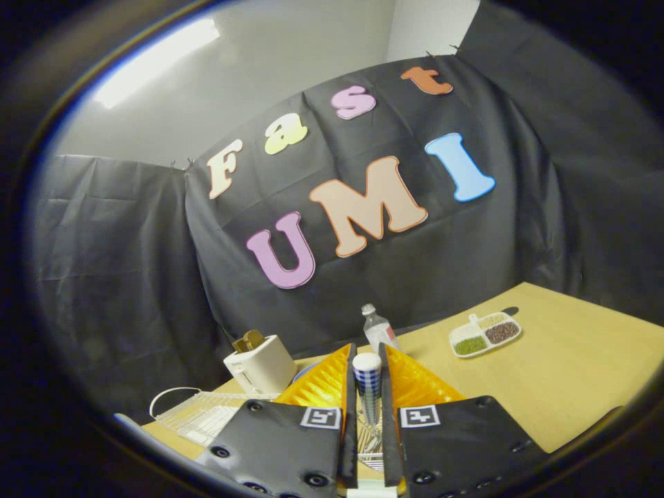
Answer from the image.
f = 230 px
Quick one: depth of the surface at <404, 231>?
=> It's about 771 mm away.
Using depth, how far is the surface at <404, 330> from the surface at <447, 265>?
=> About 324 mm, straight-line.
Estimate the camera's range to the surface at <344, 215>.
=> Its depth is about 859 mm.
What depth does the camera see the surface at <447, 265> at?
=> 708 mm.
